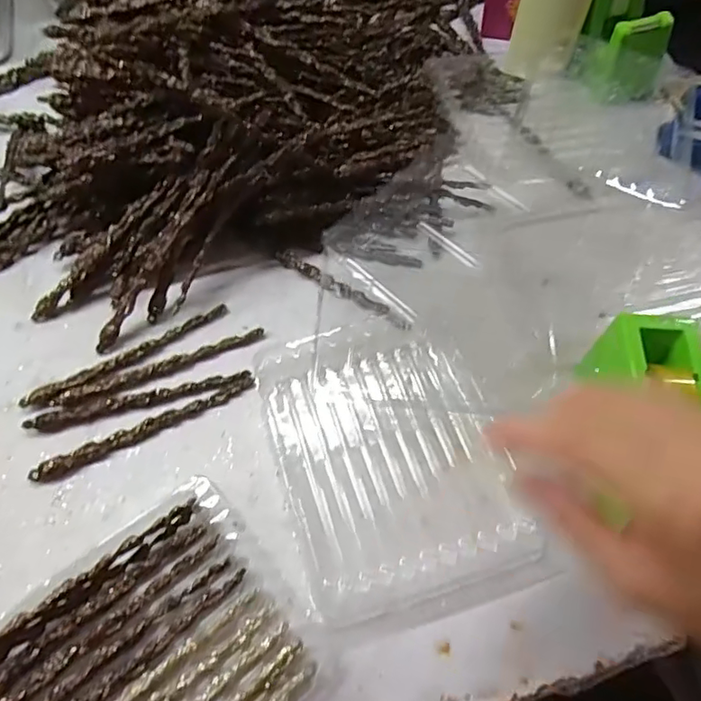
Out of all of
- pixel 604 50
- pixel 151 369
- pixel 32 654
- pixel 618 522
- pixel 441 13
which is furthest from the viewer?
pixel 441 13

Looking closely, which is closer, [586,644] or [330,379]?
[586,644]

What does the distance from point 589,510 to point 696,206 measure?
1.247ft

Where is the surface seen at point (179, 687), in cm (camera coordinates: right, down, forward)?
(-9.3, 18.3, 31.0)

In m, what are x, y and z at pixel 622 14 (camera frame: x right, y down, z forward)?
(0.256, -0.316, 0.537)

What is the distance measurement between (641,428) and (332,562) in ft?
0.695

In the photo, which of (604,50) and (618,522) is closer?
(618,522)

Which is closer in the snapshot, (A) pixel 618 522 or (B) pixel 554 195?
(A) pixel 618 522

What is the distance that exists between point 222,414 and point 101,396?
0.283 ft

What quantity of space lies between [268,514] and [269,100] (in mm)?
292

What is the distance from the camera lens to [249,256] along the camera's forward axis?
0.475m

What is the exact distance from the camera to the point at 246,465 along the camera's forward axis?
1.249ft

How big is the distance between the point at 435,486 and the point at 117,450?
0.700 feet

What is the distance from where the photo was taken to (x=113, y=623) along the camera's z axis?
32.6 cm

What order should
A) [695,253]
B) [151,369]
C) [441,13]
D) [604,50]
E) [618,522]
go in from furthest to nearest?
[441,13], [604,50], [695,253], [151,369], [618,522]

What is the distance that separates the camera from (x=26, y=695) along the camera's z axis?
0.308 metres

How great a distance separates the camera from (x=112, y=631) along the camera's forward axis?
0.324 m

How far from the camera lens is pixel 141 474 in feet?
1.241

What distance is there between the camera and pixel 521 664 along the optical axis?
0.322m

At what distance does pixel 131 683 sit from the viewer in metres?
0.311

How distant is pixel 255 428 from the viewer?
1.278 feet

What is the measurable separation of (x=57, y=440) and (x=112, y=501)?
0.059 m

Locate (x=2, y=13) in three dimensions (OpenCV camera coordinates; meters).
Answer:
(-0.377, -0.364, 0.616)
